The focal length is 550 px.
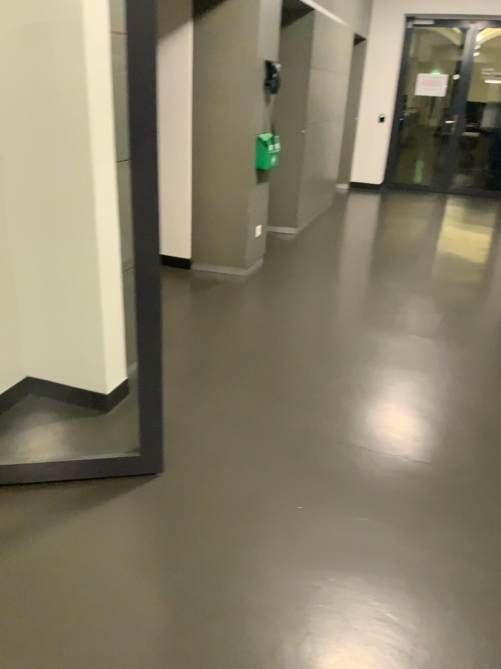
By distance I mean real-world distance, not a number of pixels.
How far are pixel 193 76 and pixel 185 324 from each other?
6.11ft

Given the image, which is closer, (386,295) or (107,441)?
(107,441)

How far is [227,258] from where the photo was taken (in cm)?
452

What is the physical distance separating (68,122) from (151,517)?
1509mm

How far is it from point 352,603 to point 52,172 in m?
1.91

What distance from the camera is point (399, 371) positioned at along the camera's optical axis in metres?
3.13

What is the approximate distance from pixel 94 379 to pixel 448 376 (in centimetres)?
191

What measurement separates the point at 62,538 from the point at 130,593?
34cm

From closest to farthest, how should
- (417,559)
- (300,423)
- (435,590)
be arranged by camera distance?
(435,590) < (417,559) < (300,423)

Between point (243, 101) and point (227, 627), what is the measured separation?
347cm

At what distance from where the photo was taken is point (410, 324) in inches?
148

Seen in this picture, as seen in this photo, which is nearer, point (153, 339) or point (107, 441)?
point (153, 339)

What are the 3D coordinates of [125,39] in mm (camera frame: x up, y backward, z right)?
(828, -1595, -358)

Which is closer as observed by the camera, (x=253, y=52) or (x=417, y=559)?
(x=417, y=559)

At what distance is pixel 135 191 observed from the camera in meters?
1.83

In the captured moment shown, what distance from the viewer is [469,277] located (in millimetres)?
4703

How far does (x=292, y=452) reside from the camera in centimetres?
239

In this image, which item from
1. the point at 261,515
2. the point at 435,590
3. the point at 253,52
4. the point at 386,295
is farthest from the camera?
the point at 386,295

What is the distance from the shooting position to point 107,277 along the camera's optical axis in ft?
8.14

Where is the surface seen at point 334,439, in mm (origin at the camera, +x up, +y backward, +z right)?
(-503, -2494, 380)

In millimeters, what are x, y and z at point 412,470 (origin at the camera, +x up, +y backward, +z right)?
(-596, -2307, 678)

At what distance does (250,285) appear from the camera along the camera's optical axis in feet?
14.3

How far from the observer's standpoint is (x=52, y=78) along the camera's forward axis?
208cm
